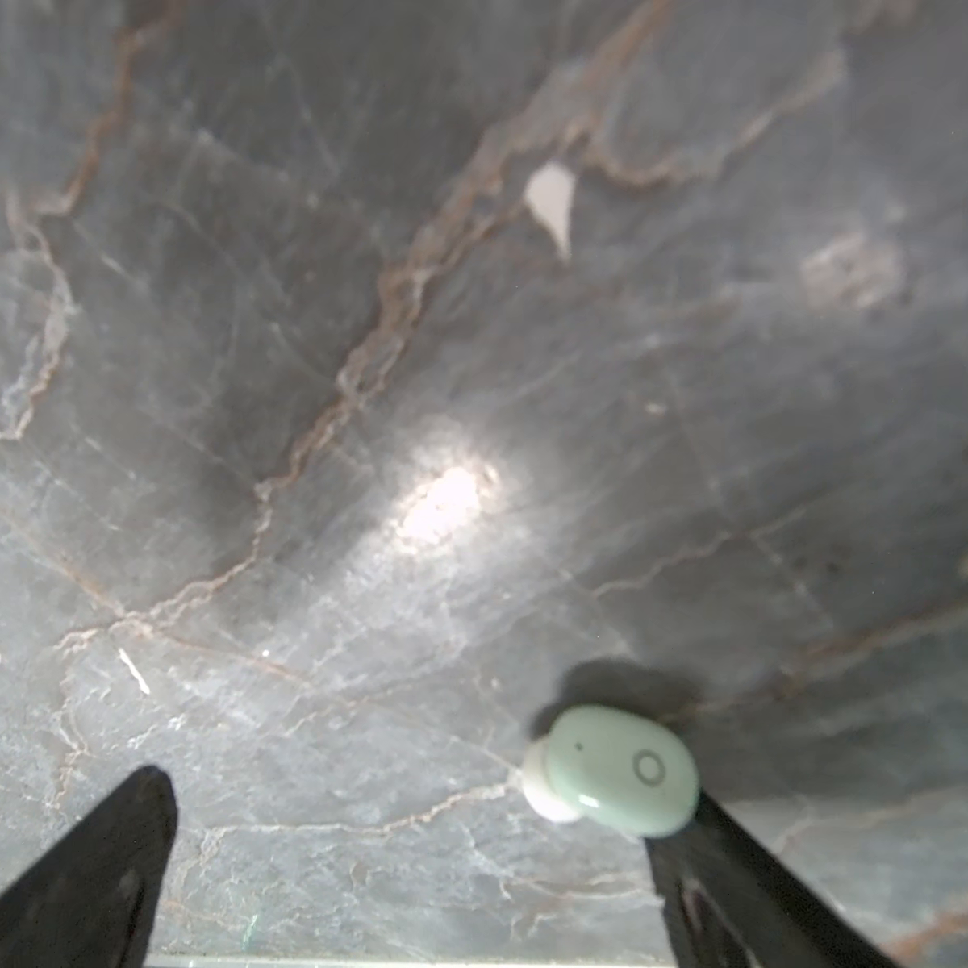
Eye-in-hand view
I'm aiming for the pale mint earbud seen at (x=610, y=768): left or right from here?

Right, I think.

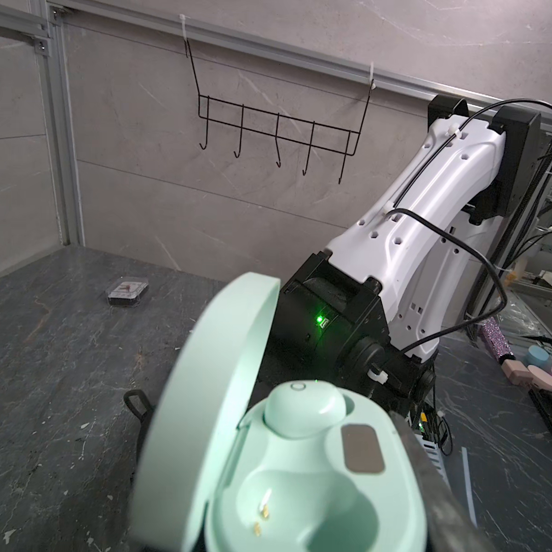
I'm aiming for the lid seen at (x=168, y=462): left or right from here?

Left, I think.

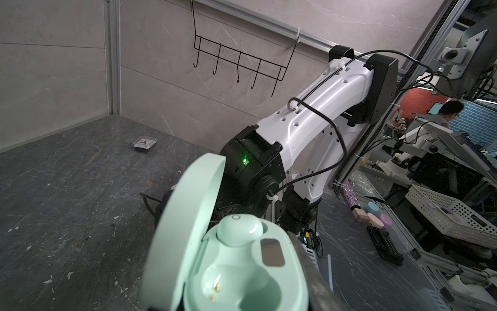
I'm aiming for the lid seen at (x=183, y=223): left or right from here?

Left, I think.

